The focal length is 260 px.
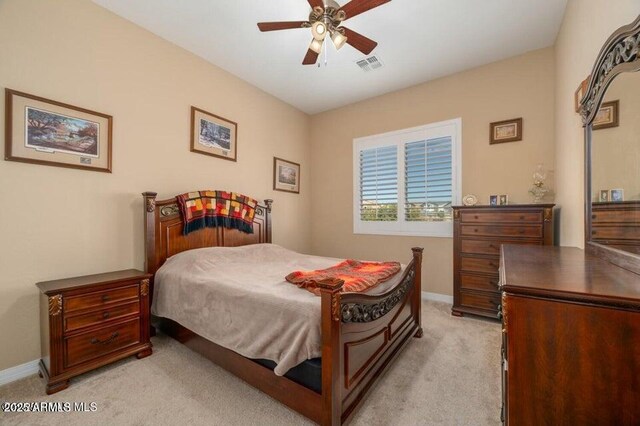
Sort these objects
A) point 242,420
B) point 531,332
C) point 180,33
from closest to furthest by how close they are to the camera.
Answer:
point 531,332
point 242,420
point 180,33

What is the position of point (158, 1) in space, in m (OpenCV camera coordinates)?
(-1.51, -1.97, 2.42)

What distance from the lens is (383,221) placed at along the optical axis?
13.9ft

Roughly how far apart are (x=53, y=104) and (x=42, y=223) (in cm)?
100

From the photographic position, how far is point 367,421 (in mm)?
1566

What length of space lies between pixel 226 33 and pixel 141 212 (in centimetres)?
215

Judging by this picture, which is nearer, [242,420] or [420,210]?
[242,420]

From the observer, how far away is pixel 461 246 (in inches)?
124

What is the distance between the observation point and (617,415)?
0.75 m

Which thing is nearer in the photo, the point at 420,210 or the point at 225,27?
the point at 225,27

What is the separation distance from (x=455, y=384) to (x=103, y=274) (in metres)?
3.09

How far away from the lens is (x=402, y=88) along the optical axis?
4.04 m

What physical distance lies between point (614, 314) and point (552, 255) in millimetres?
1016

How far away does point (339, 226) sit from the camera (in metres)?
4.72

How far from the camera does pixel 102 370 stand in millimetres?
2092

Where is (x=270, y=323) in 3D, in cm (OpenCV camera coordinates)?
(-31, 70, 165)

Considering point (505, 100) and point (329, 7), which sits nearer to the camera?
point (329, 7)

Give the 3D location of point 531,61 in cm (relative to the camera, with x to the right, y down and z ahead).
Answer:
(256, -183, 314)

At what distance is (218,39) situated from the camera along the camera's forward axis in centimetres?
295

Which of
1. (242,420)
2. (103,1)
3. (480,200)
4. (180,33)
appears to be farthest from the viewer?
(480,200)

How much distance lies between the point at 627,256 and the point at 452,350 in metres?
1.71

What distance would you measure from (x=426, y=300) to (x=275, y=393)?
283 cm

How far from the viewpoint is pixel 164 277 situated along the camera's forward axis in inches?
100
